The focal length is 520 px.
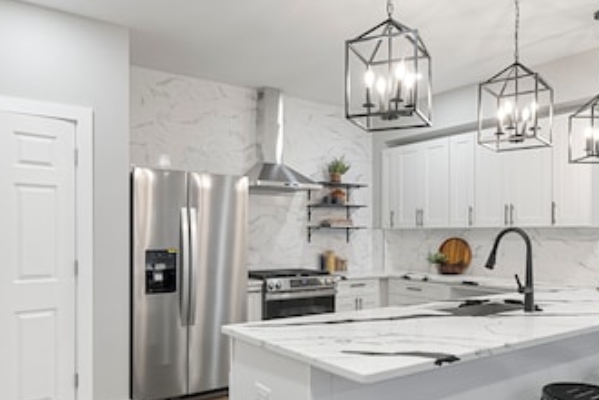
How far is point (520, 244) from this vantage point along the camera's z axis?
4.76 metres

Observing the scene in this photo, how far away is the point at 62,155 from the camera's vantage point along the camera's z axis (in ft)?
11.1

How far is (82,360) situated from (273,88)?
3.02 m

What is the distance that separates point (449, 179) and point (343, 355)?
376 centimetres

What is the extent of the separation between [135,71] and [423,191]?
117 inches

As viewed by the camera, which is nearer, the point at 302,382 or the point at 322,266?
the point at 302,382

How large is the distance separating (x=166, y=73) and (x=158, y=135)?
55cm

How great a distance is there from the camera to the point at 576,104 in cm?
421

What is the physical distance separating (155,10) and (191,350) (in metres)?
2.38

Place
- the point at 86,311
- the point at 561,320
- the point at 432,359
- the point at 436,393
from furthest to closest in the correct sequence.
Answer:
the point at 86,311
the point at 561,320
the point at 436,393
the point at 432,359

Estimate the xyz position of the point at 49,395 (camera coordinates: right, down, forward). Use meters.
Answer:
(-1.56, 1.23, 3.26)

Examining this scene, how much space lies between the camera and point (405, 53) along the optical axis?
4009 mm

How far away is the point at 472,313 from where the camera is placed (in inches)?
101

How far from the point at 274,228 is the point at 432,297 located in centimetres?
173

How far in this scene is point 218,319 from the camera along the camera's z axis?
4.06m

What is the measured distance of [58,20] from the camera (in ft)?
11.4

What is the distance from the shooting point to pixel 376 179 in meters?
6.09

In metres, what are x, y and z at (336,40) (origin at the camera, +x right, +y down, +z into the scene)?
(0.29, -1.17, 3.96)

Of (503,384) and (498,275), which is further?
(498,275)

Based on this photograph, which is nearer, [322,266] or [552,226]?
[552,226]

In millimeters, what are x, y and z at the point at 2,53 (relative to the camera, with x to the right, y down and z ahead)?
(-1754, -853, 3277)

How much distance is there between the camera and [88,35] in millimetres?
3572

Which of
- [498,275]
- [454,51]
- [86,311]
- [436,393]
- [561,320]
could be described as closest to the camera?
[436,393]
